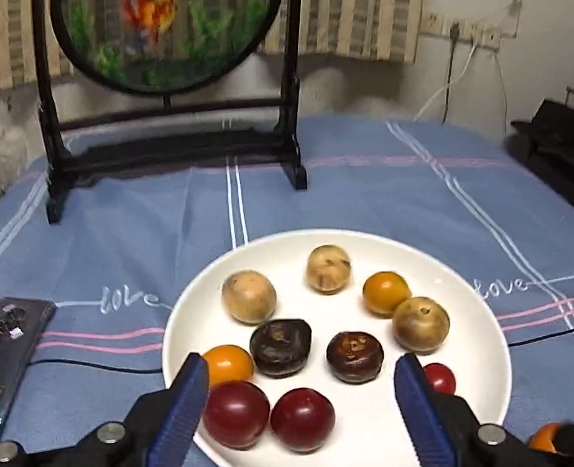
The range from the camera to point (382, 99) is 119cm.
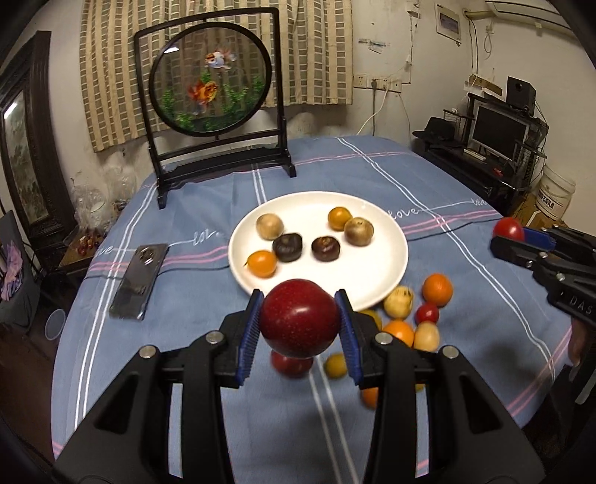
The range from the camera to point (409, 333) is 20cm.
